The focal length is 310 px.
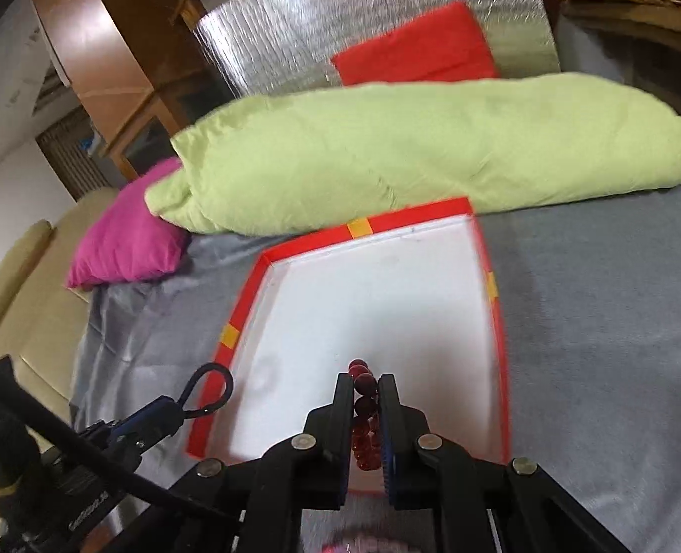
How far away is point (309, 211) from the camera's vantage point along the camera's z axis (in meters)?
0.390

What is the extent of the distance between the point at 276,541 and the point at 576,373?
20.7cm

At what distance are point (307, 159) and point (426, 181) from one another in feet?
0.465

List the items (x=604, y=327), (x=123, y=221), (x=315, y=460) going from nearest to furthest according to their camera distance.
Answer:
(x=315, y=460), (x=604, y=327), (x=123, y=221)

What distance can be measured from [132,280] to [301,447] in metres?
0.705

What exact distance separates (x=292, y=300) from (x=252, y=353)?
0.243 ft

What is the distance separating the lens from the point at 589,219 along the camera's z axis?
0.233 m

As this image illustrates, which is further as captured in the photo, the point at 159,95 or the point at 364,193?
the point at 159,95

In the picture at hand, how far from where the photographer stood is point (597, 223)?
22.5cm

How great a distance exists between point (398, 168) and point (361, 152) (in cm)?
4.6

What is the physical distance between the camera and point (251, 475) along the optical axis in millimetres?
68

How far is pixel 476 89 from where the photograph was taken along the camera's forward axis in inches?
12.20

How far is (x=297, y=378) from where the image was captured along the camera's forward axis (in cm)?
26.0

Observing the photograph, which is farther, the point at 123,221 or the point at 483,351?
the point at 123,221

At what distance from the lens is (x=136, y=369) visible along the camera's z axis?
43.2 centimetres

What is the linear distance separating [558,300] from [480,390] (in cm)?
10.1

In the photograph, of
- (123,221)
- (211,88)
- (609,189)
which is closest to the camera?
(609,189)

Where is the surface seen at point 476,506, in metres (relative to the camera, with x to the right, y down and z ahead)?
(0.029, 0.049, 0.048)

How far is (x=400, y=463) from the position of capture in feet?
0.227

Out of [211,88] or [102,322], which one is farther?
[211,88]

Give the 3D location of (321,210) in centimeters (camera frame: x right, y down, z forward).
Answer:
(-2.4, -8.4, 38.4)

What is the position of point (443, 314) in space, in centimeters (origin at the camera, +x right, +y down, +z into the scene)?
(8.3, 3.0, 23.6)

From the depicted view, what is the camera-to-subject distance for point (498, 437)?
15.0cm
